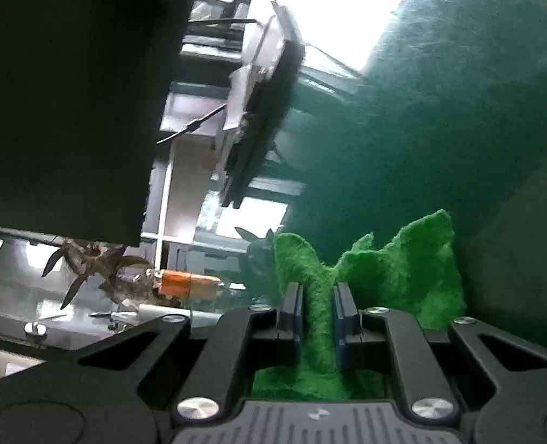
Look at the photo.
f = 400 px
Give the depth of the spot at (325, 337) relative to the camera. Give it in cm. Return JSON. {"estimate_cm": 11.9}
Locate a green cloth and estimate the distance from the camera (cm). Return JSON. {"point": [400, 269], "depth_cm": 12.2}
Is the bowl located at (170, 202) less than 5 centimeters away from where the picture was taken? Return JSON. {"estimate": null}
What's the spatial distance between the spot at (368, 87) and the spot at (322, 335) in cm? Return JSON. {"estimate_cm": 14.1}
